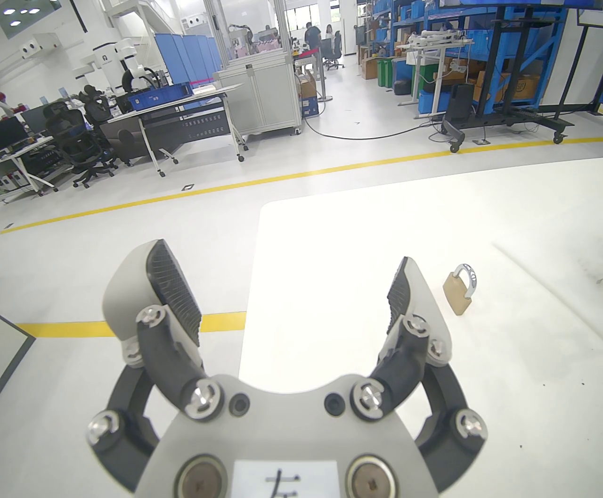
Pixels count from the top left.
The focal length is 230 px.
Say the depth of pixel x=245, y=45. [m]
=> 2.57 m
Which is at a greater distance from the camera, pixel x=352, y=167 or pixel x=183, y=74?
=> pixel x=183, y=74
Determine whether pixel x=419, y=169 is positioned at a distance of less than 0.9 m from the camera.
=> no
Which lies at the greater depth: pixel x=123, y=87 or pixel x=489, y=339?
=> pixel x=123, y=87
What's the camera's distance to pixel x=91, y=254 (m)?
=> 1.89 m
